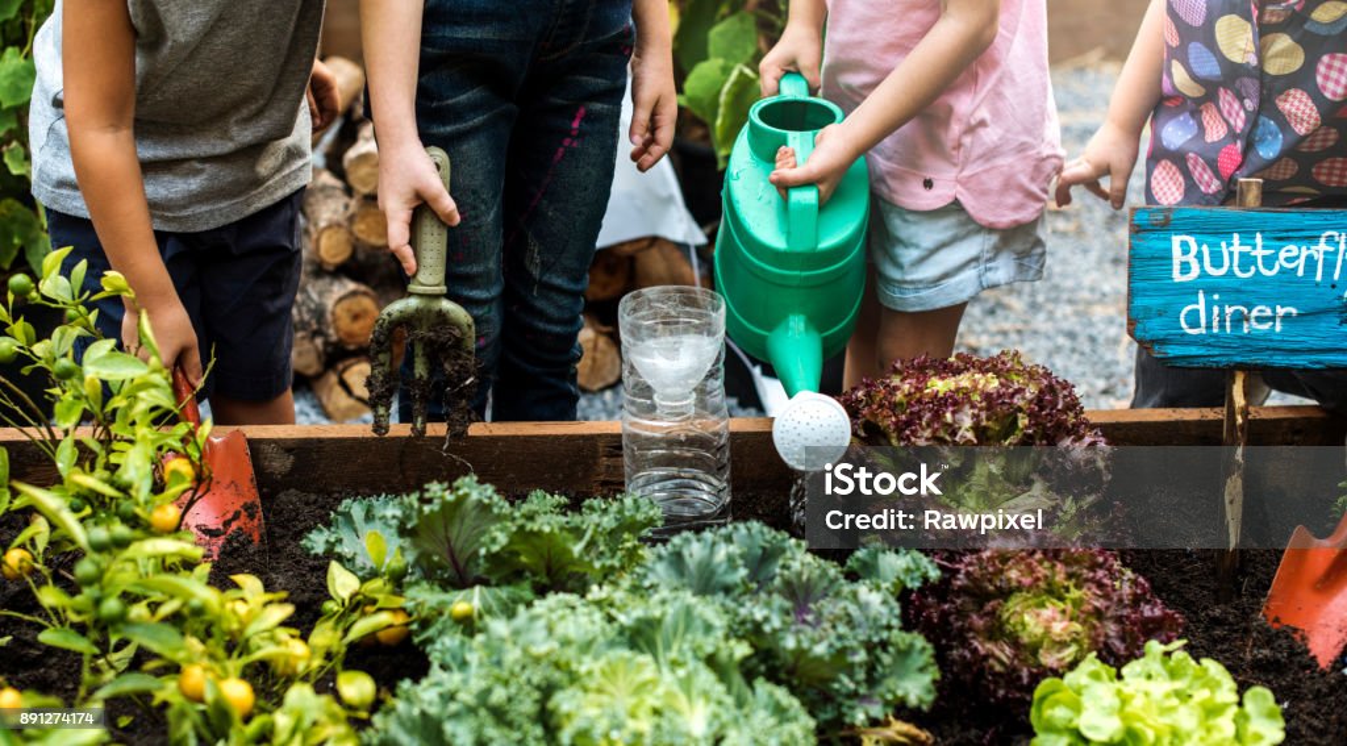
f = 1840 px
**How far is the green watering can @ (793, 267) from the garden hand fork @ (422, 323)?
(a) 9 cm
(b) 37 cm
(c) 77 cm
(d) 18 cm**
b

**How far does the camera sit from point (1251, 87)?
(a) 120 cm
(b) 77 cm
(c) 187 cm**
c

**Could you tell me how far apart point (1196, 451) and point (829, 59) really are?
(a) 28 cm
(b) 57 cm
(c) 114 cm
(d) 14 cm**
b

